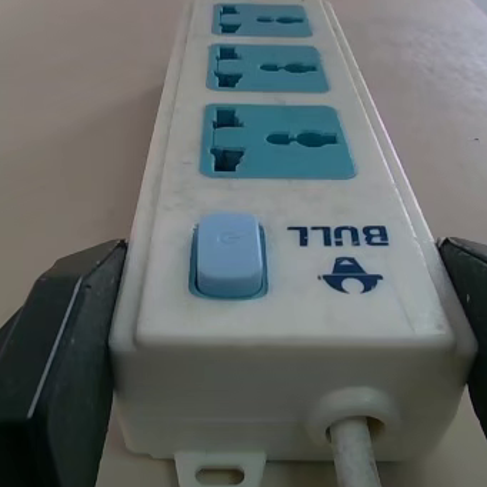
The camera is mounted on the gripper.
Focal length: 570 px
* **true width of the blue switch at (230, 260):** 0.4 in
